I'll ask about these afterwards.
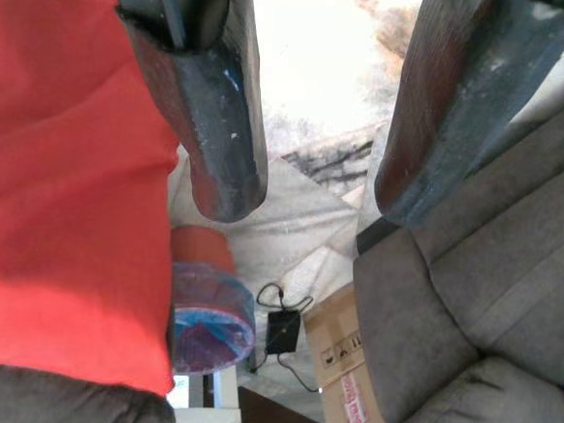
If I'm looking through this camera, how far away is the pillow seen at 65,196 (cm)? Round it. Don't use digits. Thirty-five centimetres
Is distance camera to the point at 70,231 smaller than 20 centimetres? No
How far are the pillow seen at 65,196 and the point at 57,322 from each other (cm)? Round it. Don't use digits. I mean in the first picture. Eleven centimetres
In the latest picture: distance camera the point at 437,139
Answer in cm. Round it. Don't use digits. Six centimetres
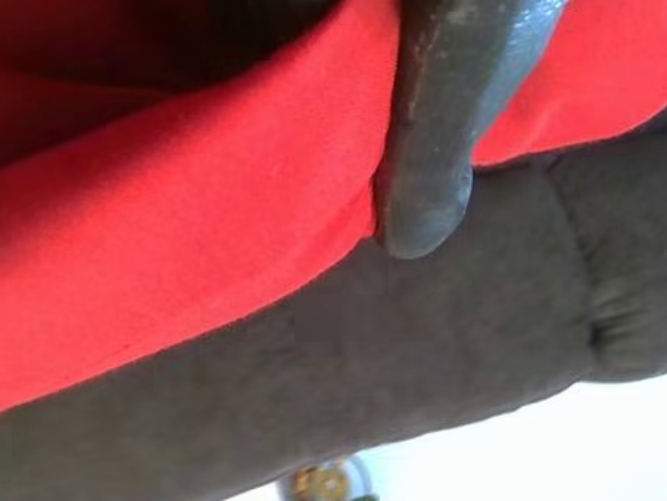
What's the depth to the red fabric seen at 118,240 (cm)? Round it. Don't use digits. Six centimetres
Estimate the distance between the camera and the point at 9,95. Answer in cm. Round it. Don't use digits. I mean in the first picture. Thirty-nine centimetres
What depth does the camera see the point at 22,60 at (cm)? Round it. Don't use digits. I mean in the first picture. Forty-three centimetres
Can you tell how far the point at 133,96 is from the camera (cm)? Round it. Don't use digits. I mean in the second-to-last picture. Forty-nine centimetres
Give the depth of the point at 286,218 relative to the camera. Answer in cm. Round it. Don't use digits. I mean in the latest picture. Six centimetres
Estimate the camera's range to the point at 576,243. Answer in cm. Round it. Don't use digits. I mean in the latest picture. Fifty-three centimetres
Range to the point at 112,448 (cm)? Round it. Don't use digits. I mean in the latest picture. Forty-four centimetres
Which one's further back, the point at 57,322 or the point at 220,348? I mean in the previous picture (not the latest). The point at 220,348
